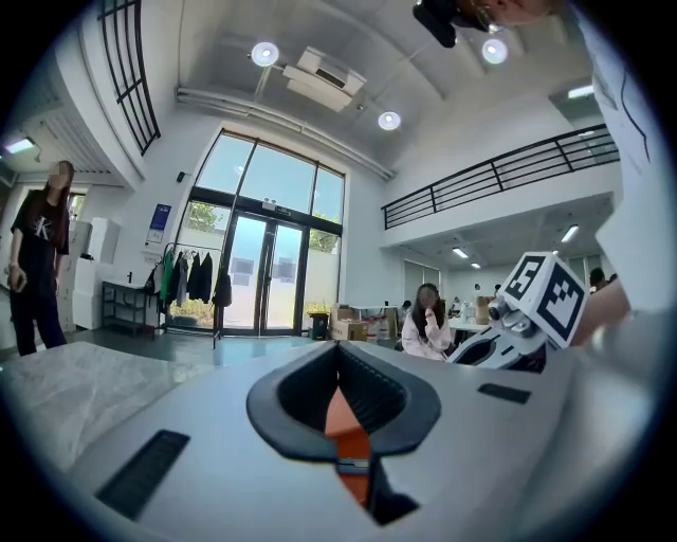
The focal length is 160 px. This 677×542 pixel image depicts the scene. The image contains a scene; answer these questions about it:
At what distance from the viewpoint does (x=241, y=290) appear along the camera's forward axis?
2743mm

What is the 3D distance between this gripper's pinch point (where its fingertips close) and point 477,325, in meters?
1.723

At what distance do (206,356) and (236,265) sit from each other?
167.6cm

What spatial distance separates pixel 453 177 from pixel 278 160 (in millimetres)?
4068

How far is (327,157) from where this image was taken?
3653mm

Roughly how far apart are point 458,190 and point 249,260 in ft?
15.161

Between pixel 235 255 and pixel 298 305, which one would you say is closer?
pixel 235 255

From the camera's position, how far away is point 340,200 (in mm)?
4135

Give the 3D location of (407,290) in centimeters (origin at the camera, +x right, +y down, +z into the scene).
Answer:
(233.5, 77.5, 501.5)

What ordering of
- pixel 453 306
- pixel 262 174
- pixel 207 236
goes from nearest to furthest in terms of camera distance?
pixel 207 236
pixel 262 174
pixel 453 306

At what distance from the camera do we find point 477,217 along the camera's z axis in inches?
95.85

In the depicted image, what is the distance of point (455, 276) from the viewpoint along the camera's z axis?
633.9cm

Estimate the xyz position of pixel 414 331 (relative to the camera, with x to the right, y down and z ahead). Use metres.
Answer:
(0.602, 0.508, 1.133)

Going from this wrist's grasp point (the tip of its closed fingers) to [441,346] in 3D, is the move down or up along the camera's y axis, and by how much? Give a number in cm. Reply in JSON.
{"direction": "down", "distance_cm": 53.3}

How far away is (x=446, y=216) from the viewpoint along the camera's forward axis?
296.7 cm

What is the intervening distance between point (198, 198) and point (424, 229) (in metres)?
4.787

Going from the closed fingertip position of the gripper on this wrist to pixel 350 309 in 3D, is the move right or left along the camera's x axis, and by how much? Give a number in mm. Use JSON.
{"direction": "right", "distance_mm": 268}

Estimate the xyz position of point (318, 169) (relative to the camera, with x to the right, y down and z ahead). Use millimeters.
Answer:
(-495, -2609, 3871)

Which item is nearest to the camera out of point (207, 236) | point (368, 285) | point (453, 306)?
point (207, 236)

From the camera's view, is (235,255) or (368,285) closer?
(235,255)

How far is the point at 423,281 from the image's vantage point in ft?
18.581

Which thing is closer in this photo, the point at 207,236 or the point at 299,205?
the point at 207,236

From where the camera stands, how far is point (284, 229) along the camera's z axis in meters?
3.288

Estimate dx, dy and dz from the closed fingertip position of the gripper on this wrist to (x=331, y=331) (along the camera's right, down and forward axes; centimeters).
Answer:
(-12.7, 127.0, 301.7)

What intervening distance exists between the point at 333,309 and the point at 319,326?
454mm

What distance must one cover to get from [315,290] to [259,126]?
13.220 ft

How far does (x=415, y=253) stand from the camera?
17.561 ft
